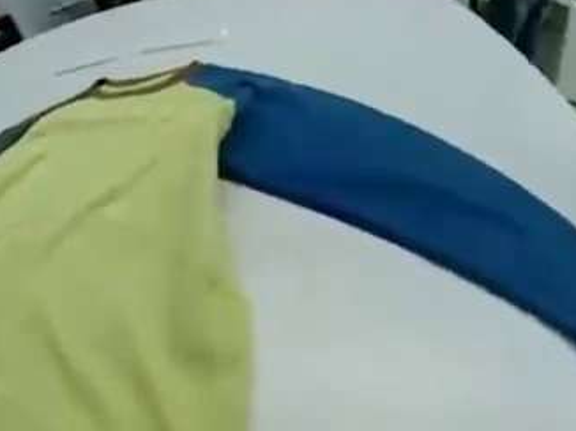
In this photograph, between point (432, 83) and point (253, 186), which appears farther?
point (432, 83)

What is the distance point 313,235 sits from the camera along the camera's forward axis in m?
0.204

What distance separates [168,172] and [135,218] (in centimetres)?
4.4

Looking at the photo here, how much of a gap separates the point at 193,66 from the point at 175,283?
11.31 inches

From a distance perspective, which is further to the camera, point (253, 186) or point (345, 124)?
point (345, 124)

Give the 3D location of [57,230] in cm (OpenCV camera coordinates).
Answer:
(-15.7, 0.5, 22.4)

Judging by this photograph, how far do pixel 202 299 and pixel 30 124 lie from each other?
0.364 meters

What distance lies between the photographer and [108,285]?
186 millimetres

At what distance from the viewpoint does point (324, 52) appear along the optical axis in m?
0.391

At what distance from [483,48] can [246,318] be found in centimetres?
45.9

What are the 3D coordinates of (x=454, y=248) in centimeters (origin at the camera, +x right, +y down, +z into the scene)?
(9.1, 1.3, 18.9)

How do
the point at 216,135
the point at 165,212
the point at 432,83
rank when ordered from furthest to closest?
the point at 432,83 → the point at 216,135 → the point at 165,212

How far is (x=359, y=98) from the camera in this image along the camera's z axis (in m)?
0.311

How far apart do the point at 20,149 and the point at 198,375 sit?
1.073ft

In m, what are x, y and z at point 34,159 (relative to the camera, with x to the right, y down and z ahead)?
(-0.234, -0.065, 0.296)

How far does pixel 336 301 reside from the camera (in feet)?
0.574

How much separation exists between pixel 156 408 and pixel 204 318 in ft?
0.158

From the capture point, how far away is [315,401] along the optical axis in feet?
0.462

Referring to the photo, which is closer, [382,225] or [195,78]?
[382,225]

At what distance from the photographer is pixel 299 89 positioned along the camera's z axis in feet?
1.040

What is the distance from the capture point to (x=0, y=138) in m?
0.367

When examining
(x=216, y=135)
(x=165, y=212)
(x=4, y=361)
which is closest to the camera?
(x=4, y=361)

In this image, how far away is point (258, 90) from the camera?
318 millimetres
